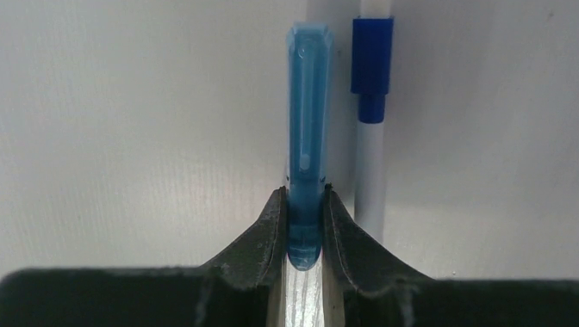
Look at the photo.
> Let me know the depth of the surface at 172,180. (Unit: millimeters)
173 mm
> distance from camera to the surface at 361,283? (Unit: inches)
2.5 in
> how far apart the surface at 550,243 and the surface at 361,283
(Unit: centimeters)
11.0 cm
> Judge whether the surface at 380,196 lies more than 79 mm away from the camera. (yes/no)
yes
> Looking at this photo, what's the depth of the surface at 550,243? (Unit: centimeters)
13.3 cm
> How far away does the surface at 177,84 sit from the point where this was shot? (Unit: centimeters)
15.1 cm
